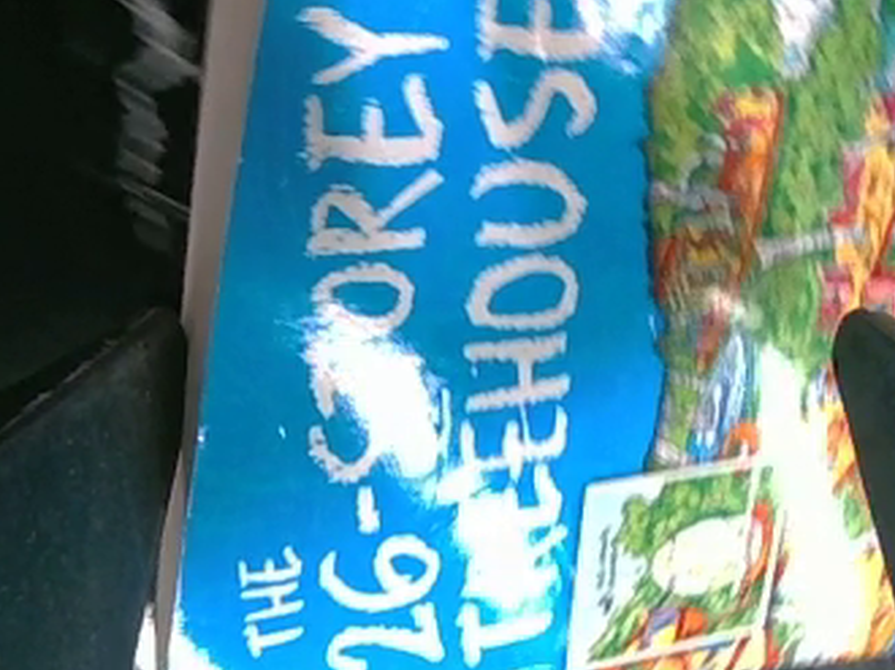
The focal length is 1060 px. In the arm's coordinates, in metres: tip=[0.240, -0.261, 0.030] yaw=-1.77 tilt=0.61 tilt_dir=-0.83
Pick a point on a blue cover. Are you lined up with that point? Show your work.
Blue cover: at (492, 223)
Going straight down, the gripper lands at: (534, 340)
Gap right in the image ≈ -0.006 m
Gap up in the image ≈ 0.018 m
Image right, in the arm's axes = (cos(yaw), sin(yaw)) = (cos(-1.77), sin(-1.77)) = (-0.198, -0.980)
Image up, in the arm's axes = (-sin(yaw), cos(yaw)) = (0.980, -0.198)
Move = gap right × image right + gap up × image up = -0.006 × (-0.198, -0.980) + 0.018 × (0.980, -0.198) = (0.019, 0.002) m
New position = tip + move = (0.240, -0.261) + (0.019, 0.002) = (0.259, -0.259) m
Distance to move = √(0.019² + 0.002²) = 0.019 m
Lined up (within 0.02 m)? 0.019 < 0.02, so yes
